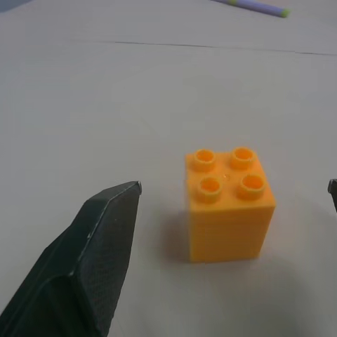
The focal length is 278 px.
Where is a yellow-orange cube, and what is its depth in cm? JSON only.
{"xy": [227, 204], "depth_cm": 9.8}
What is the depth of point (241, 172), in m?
0.11
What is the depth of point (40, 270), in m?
0.06
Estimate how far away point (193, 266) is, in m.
0.12
